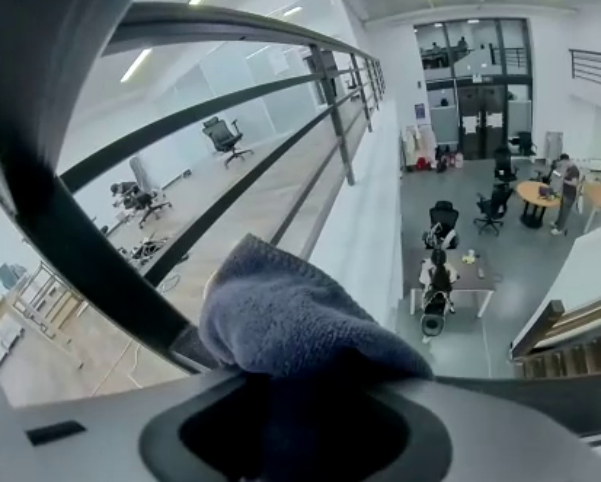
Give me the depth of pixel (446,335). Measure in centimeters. 297.9cm.
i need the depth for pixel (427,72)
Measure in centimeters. 554.2cm.
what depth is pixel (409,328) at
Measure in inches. 130.7in.
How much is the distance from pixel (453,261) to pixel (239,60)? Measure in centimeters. 579.2cm.
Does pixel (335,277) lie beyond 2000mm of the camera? Nope.
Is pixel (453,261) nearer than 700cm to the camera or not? Yep.
